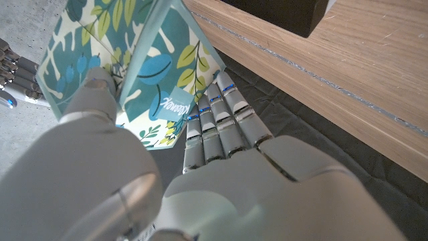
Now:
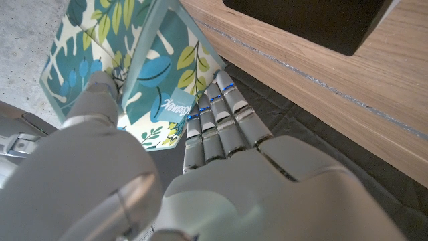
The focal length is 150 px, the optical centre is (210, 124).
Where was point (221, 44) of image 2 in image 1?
[209, 32]
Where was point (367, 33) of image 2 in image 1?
[314, 17]
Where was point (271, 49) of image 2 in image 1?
[254, 36]
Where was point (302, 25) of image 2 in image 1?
[268, 11]
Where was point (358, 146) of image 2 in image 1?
[336, 127]
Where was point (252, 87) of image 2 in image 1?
[241, 75]
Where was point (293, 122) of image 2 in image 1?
[279, 107]
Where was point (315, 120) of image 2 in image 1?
[299, 104]
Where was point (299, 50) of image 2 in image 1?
[279, 36]
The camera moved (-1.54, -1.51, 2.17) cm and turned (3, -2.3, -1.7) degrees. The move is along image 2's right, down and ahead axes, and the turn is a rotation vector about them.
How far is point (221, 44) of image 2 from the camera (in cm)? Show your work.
Match in image 1: (209, 32)
Lens distortion: small, but non-square pixels can throw off triangulation
Depth by eye ~ 66.5 cm
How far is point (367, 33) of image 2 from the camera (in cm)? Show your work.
Match in image 1: (314, 17)
Lens distortion: small, but non-square pixels can throw off triangulation
Depth by eye ~ 10.8 cm
